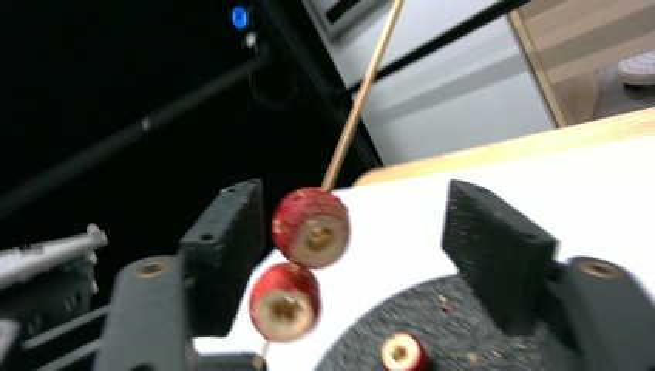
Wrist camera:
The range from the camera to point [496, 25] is 4.1 feet.
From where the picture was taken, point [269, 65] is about 4.8 feet away.
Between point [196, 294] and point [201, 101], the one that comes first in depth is point [196, 294].
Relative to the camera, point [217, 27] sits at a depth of 4.5 feet.
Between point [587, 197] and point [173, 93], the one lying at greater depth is point [173, 93].
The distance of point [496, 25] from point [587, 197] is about 4.0 feet.
